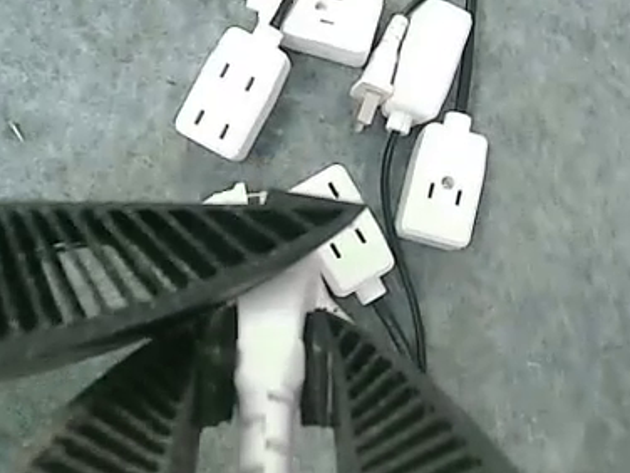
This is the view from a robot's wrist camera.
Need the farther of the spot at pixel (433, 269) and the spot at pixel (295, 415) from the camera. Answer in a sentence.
That's the spot at pixel (433, 269).

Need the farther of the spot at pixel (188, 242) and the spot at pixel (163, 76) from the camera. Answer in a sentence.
That's the spot at pixel (163, 76).

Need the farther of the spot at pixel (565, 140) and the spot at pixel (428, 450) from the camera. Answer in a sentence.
That's the spot at pixel (565, 140).

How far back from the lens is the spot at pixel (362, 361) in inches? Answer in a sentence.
It's 4.8 inches away.

